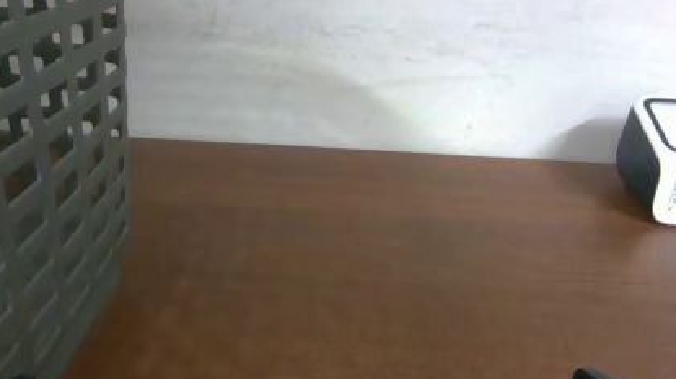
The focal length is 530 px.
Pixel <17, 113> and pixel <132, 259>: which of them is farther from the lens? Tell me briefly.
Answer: pixel <132, 259>
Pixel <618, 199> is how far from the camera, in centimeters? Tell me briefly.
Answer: Close to 55.7 cm.
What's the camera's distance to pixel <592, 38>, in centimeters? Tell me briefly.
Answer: Roughly 57.9 cm from the viewpoint.
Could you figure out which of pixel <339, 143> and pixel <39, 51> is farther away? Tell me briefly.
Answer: I'd go with pixel <339, 143>.
